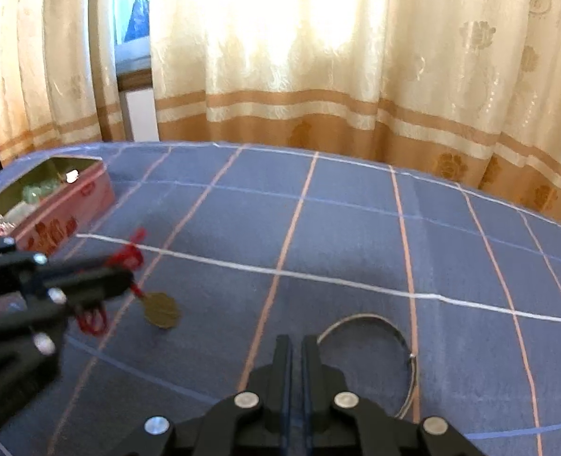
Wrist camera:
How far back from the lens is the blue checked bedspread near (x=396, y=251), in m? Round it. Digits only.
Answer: 0.21
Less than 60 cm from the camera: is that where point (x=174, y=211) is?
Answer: yes
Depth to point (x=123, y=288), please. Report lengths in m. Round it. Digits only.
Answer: 0.13
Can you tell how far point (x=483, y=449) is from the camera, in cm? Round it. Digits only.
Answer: 9
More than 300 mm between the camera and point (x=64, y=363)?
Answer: no
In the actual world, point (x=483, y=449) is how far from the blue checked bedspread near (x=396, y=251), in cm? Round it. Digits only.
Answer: 15
